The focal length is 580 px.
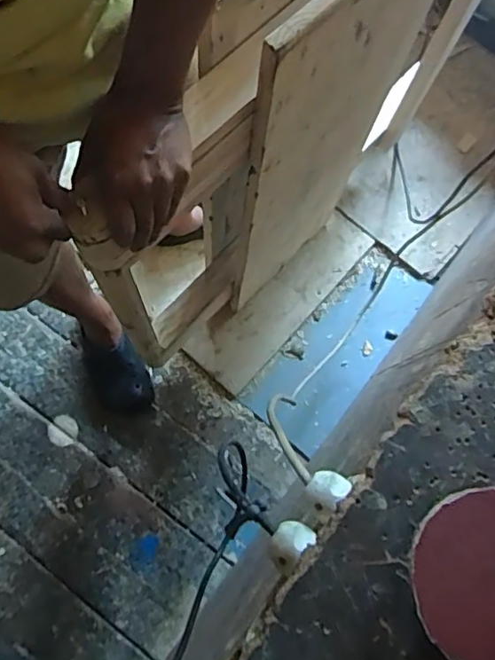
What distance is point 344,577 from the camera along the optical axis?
363 mm

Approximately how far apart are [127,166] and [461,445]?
1.032ft

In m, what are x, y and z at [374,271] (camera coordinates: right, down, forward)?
(0.282, -0.133, 1.282)

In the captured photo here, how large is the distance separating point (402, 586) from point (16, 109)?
1.391 ft

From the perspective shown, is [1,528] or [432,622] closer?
[432,622]

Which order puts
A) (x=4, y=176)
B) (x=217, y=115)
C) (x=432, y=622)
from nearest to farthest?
1. (x=432, y=622)
2. (x=4, y=176)
3. (x=217, y=115)

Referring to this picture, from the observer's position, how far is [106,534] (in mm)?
1111

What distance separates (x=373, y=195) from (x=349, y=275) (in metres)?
0.201

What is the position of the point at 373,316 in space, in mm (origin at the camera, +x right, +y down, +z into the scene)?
(271, -32, 1255)

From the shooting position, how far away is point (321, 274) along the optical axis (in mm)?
1271

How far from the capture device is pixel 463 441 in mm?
388

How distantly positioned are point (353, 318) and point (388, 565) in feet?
2.961

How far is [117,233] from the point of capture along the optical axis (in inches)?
18.69

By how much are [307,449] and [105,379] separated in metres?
0.432

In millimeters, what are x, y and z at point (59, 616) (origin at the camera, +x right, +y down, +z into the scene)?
(-336, 506, 1091)

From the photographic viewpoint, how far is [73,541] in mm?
1102

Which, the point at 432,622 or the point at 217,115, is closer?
the point at 432,622

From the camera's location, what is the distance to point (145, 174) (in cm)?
45.1

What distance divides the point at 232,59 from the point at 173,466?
82.1 cm

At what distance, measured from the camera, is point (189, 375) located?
47.25 inches

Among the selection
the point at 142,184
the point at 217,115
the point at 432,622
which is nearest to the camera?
the point at 432,622

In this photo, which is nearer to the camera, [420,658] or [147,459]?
[420,658]

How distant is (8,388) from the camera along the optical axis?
117.3 cm
